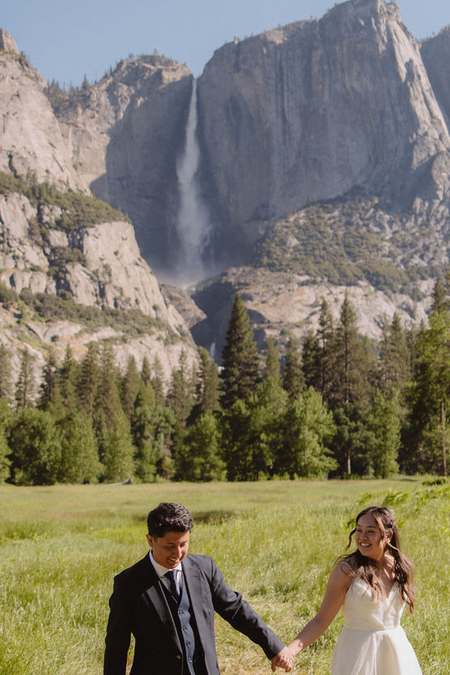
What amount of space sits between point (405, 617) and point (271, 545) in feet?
22.7

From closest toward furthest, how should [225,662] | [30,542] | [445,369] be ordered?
[225,662], [30,542], [445,369]

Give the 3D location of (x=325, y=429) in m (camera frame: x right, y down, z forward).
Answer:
(10.38, 9.68, 65.59)

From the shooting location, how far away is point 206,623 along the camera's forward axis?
13.0ft

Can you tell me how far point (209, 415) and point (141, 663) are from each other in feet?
222

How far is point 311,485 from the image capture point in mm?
45735

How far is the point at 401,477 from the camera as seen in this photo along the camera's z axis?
57.2 metres

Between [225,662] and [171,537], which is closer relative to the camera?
[171,537]

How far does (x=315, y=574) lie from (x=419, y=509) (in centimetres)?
941

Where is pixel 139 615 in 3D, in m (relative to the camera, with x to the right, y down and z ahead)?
(-0.54, 1.74, 3.84)

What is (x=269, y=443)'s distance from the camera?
66913mm

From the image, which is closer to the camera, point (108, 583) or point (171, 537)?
point (171, 537)

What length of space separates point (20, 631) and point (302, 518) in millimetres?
12752

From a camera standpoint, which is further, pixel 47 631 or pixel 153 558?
pixel 47 631

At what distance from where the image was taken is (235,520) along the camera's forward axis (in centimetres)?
2052

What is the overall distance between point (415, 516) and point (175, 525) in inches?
630

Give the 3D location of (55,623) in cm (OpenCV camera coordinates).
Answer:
(-228, 384, 829)

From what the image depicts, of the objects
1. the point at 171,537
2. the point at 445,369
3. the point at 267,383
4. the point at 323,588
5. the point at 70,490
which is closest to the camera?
the point at 171,537

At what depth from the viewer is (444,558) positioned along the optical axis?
1157cm

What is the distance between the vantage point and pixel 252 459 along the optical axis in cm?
6896

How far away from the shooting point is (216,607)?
163 inches

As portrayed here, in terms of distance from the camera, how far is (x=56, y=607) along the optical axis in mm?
9003

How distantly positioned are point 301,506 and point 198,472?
4457 centimetres
